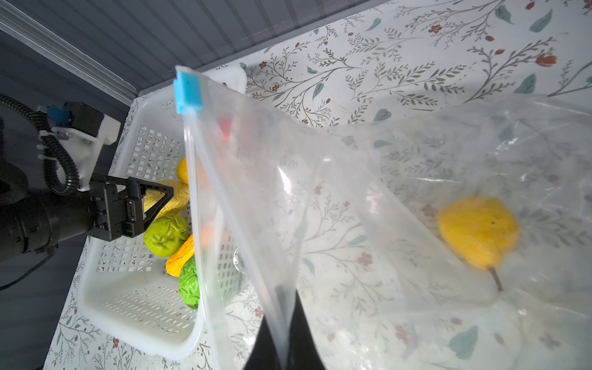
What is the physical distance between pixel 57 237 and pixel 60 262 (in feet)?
1.646

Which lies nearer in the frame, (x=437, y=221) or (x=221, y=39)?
(x=437, y=221)

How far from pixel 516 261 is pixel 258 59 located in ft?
1.616

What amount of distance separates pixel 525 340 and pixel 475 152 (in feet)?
0.555

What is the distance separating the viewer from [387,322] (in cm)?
22.7

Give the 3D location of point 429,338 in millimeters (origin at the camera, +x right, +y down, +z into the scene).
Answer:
(146, 149, 208)

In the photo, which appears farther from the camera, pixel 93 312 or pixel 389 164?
pixel 93 312

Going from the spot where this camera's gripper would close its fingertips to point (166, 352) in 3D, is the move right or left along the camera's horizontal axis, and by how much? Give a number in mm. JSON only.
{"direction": "left", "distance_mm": 122}

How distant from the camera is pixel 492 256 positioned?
193mm

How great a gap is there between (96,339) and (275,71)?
62.7cm

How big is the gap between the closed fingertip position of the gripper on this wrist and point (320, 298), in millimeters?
195

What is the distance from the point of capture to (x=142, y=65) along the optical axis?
0.601m

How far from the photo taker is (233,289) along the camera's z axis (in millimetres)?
301

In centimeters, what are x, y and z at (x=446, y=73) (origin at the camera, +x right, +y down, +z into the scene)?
(21.3, -13.1, 27.4)

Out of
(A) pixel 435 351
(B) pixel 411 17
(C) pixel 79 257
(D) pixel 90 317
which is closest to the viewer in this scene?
(A) pixel 435 351

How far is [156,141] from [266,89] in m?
0.241

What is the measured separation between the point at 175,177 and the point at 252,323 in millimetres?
309

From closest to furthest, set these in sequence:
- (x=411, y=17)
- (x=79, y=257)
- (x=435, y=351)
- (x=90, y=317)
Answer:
1. (x=435, y=351)
2. (x=90, y=317)
3. (x=411, y=17)
4. (x=79, y=257)

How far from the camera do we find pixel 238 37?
1.611 feet

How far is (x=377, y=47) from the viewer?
331 millimetres

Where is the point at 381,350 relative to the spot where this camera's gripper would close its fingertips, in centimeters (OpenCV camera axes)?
(10.5, 12.0, 12.8)

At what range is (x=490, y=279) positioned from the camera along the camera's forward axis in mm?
200

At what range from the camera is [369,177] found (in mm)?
276

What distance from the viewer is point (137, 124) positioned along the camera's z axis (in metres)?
0.393

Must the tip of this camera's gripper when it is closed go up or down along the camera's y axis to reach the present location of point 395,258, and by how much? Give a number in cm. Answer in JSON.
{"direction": "down", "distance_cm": 3.5}

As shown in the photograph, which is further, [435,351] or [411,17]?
[411,17]

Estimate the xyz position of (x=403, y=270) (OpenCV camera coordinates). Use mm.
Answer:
(134, 95, 233)
